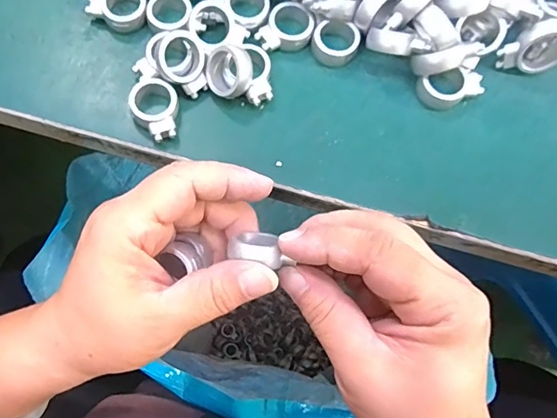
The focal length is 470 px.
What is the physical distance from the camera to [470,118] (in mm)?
282

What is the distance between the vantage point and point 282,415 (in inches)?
12.26

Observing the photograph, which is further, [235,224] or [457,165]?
[457,165]

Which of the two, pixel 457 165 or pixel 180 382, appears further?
pixel 180 382

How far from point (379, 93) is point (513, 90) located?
0.245 feet

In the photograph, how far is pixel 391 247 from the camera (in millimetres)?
184

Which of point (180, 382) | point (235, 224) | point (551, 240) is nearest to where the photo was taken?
point (235, 224)

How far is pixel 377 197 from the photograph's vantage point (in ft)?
0.85

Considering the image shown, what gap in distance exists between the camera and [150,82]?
0.854 ft

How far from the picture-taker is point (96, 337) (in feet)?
0.61

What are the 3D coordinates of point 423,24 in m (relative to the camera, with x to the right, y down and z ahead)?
(0.072, -0.093, 0.266)

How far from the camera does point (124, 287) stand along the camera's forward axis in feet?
0.61

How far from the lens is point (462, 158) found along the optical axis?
272 millimetres

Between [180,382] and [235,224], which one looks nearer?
[235,224]

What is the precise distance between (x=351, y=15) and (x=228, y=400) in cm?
24.6

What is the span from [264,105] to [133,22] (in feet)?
0.29

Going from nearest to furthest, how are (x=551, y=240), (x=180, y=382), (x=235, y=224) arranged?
(x=235, y=224)
(x=551, y=240)
(x=180, y=382)

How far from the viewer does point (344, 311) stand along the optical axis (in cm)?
19.6

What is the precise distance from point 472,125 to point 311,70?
0.09m

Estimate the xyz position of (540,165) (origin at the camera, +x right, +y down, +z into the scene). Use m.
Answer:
(0.138, -0.021, 0.276)

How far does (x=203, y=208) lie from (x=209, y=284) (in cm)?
4.0

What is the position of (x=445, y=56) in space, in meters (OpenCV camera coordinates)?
(0.085, -0.078, 0.270)

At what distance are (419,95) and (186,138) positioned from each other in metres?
0.13
